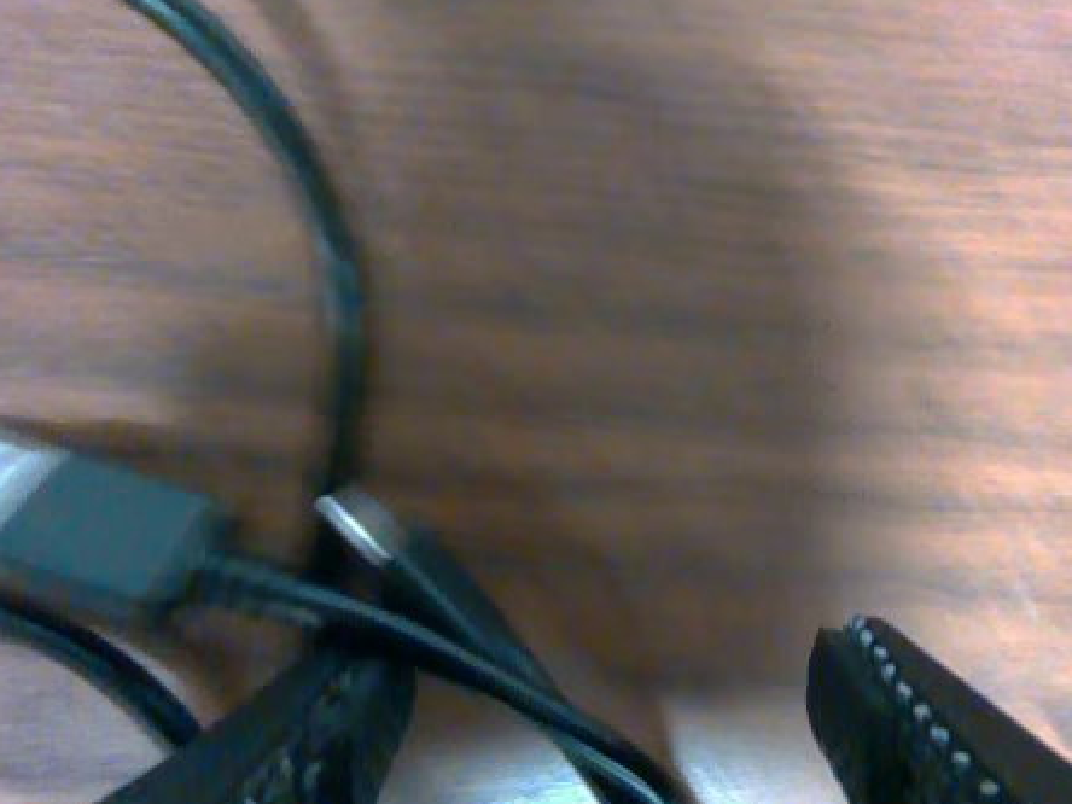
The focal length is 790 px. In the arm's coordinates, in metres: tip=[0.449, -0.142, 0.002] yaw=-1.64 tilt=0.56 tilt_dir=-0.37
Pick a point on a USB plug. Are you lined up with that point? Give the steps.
USB plug: at (105, 534)
Where the gripper would land: (597, 647)
Offset right in the picture ≈ -0.060 m
Offset up in the picture ≈ 0.015 m
Picture right, in the arm's axes = (cos(yaw), sin(yaw)) = (cos(-1.64), sin(-1.64)) = (-0.069, -0.998)
Picture up, in the arm's axes = (-sin(yaw), cos(yaw)) = (0.998, -0.069)
Move = offset right × picture right + offset up × picture up = -0.060 × (-0.069, -0.998) + 0.015 × (0.998, -0.069) = (0.019, 0.059) m
Target = tip + move = (0.449, -0.142) + (0.019, 0.059) = (0.468, -0.083) m
Length of the move = √(0.019² + 0.059²) = 0.062 m
Lined up (within 0.02 m)? 0.062 ≥ 0.02, so no
